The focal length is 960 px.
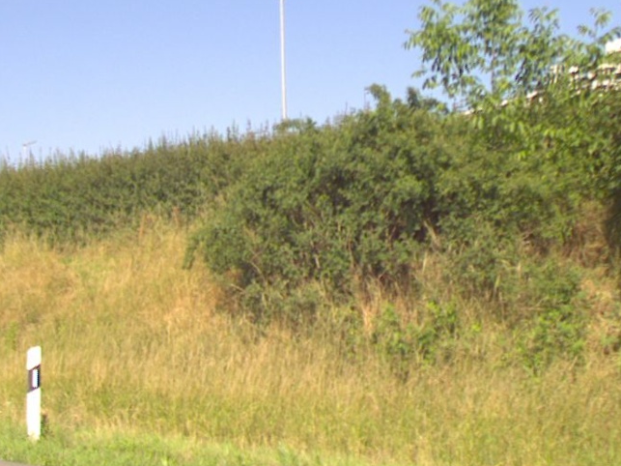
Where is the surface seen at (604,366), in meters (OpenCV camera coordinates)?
(2.68, 1.20, 9.09)

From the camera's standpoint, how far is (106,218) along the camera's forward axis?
20288mm

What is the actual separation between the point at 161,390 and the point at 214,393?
89cm

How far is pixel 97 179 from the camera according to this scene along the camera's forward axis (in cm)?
2086

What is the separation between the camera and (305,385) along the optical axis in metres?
9.69

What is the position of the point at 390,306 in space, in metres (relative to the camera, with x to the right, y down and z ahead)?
(0.85, 0.79, 10.48)

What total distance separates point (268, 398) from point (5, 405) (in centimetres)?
395

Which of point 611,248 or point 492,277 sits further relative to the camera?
point 611,248

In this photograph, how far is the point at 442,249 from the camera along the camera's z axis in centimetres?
1157

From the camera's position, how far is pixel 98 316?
15.3m

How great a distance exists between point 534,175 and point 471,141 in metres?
1.16

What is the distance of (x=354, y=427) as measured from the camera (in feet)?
29.3

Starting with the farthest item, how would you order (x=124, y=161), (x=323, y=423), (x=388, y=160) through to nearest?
(x=124, y=161) → (x=388, y=160) → (x=323, y=423)

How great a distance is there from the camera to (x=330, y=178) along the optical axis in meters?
12.5

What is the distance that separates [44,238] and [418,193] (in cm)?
1220

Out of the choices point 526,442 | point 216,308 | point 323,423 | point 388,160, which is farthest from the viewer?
point 216,308

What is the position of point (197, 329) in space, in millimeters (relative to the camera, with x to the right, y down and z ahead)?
(-1631, 1342, 13624)

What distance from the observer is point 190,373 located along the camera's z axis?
12.5 m

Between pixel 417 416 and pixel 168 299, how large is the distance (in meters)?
6.48

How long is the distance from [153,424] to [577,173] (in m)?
5.45

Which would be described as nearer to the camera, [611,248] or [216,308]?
[611,248]

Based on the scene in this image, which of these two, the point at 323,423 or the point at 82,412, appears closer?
the point at 323,423

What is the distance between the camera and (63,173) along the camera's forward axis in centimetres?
2198
